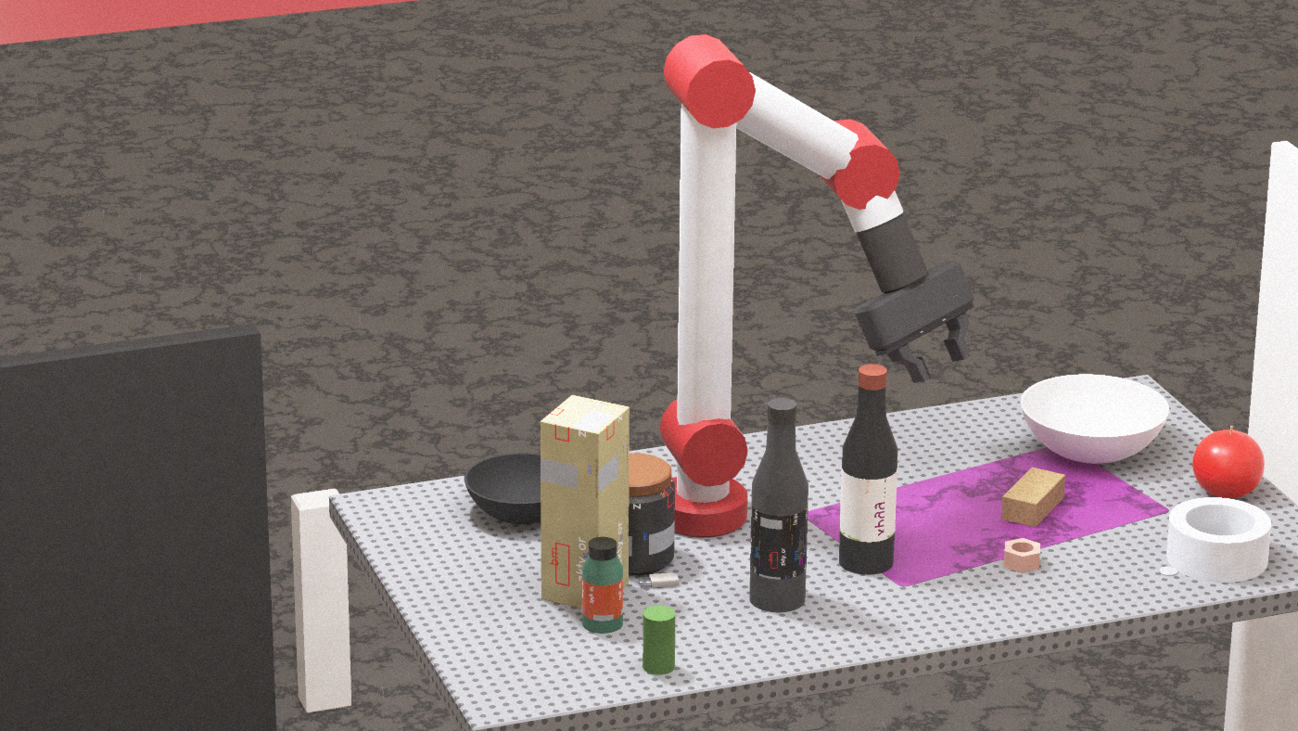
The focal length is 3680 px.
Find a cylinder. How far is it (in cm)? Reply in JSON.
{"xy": [658, 640], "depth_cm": 377.7}
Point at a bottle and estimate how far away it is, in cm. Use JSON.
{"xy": [779, 517], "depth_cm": 387.2}
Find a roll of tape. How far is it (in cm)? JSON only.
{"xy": [1218, 539], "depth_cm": 397.6}
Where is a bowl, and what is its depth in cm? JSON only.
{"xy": [1094, 416], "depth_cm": 433.5}
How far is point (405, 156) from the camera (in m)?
7.67
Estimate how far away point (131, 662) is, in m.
5.32
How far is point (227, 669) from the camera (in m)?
5.38
